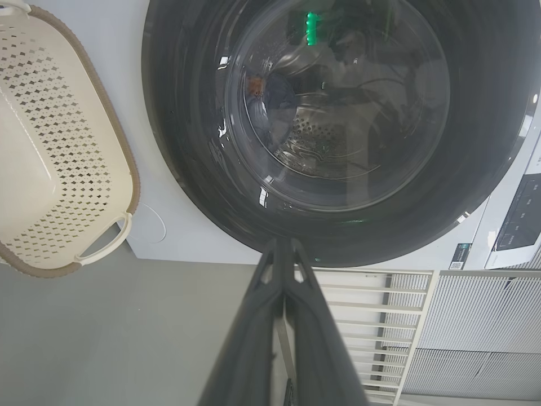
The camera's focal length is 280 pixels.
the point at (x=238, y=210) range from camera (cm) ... 43
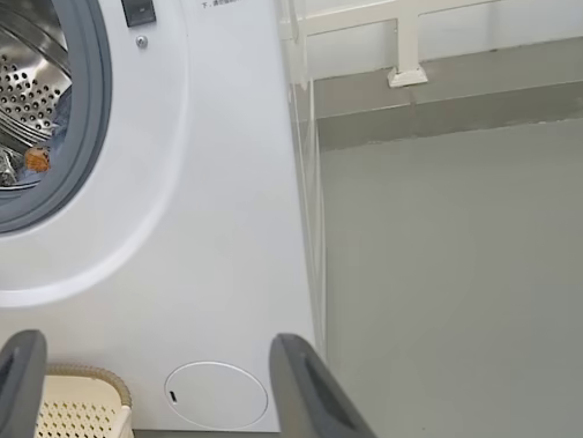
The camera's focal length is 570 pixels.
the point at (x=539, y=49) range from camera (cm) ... 132
